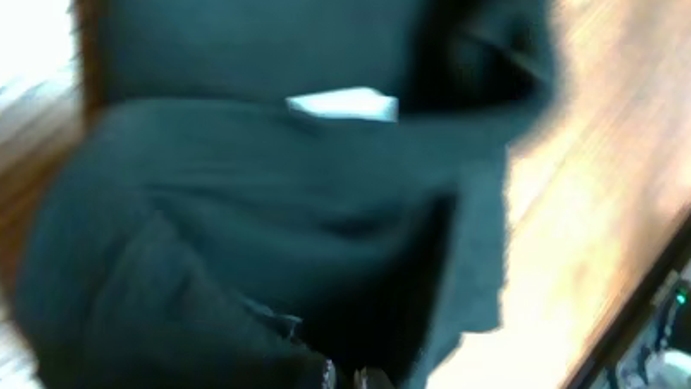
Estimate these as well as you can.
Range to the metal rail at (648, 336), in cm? Approximately 49.6 centimetres.
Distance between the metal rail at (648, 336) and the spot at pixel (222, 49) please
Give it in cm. Approximately 46.3 centimetres.
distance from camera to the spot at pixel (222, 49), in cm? Approximately 21.4 centimetres.
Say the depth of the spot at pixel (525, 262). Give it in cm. Approximately 39.9 centimetres.
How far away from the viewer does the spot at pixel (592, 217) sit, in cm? Approximately 44.5 centimetres.
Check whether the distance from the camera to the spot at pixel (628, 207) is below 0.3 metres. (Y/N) N.
